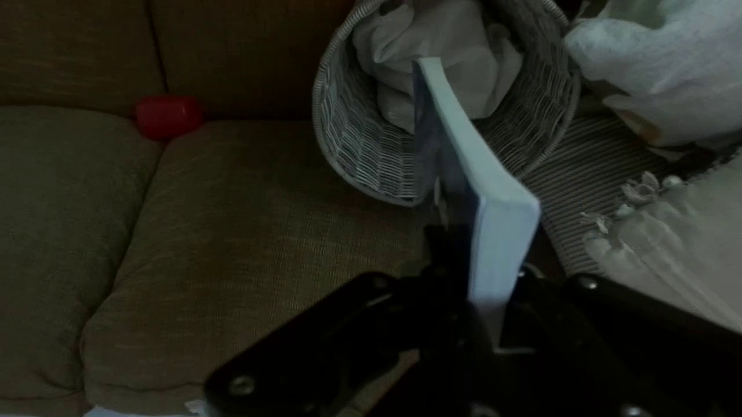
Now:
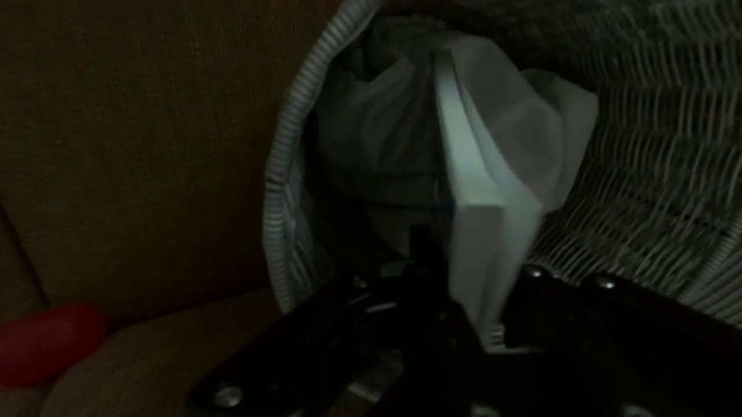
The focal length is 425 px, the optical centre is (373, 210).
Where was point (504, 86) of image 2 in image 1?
[469, 34]
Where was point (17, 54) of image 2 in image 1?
out of view
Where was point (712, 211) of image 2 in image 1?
[544, 138]
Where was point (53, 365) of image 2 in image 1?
[170, 130]
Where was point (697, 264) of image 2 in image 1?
[526, 163]
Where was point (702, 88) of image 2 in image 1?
[557, 70]
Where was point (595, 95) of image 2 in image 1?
[522, 54]
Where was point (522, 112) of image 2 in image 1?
[474, 54]
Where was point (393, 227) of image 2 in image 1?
[389, 101]
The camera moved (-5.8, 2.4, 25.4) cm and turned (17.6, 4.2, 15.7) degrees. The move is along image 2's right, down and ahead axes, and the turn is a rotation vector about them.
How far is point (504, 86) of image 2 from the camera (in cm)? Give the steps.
In image 1: (469, 34)
Lens distortion: small
Without the rotation = (469, 34) rotated by (-17.6, -4.2, -15.7) degrees = (401, 160)
Shift in x = 401 − 504 = -103 px
Pixels from centre = 401 − 373 = 28 px
Depth = (focal length × move right − pixels from centre × move ahead) / shift = (425 × (-5.8) − 28 × 25.4) / (-103) = (-2465 − 711.2) / (-103) = -3176.2 / (-103) = 30.8 cm
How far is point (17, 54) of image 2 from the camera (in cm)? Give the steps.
In image 1: out of view, so can't triangulate
Depth by eye ≈ 38.1 cm
